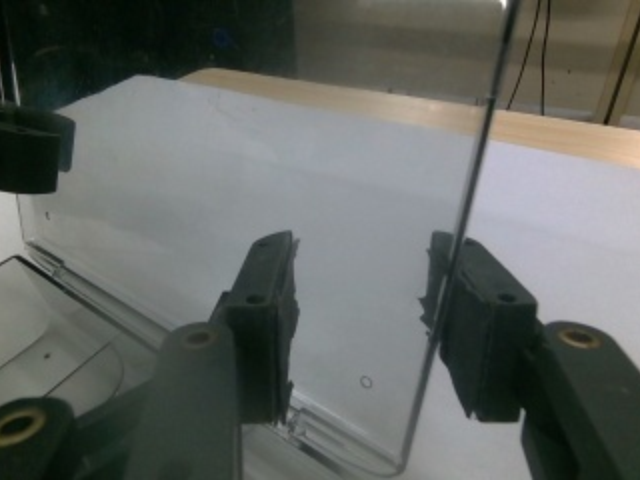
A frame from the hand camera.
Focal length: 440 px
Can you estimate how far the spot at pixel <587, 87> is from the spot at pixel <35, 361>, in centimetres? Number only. 148.9
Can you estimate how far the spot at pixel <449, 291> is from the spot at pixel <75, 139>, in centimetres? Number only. 15.5
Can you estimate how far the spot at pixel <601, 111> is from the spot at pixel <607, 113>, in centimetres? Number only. 1.9
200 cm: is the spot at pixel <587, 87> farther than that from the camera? no
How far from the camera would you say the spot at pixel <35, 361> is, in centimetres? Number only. 19.6
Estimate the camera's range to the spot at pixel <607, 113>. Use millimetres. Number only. 1242
